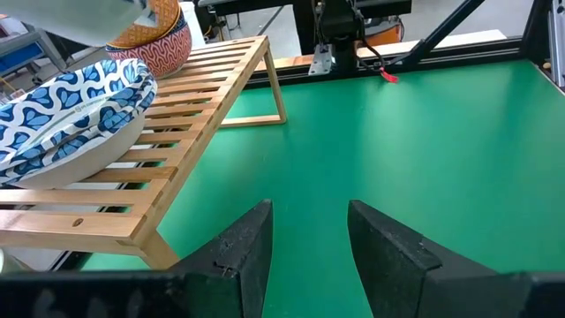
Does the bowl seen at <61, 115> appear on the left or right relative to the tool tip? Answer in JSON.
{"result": "left"}
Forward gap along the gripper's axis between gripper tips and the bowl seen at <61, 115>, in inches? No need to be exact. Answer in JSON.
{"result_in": 7}
